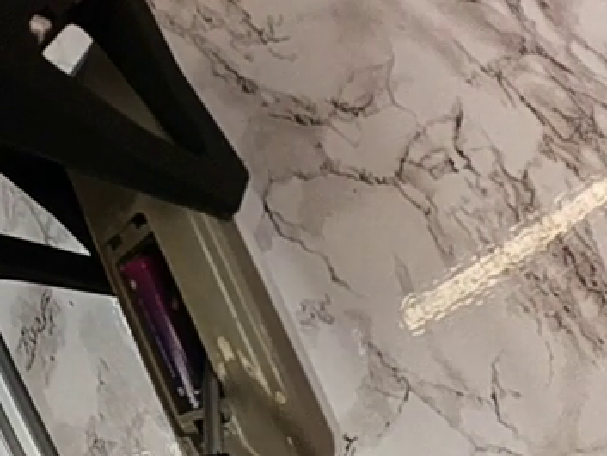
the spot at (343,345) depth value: 25.5 centimeters
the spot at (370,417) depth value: 24.8 centimeters
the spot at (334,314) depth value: 25.7 centimeters
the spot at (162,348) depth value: 14.8 centimeters
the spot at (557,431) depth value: 23.6 centimeters
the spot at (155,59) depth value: 13.5 centimeters
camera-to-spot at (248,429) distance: 13.3 centimeters
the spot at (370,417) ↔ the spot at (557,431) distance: 8.5 centimeters
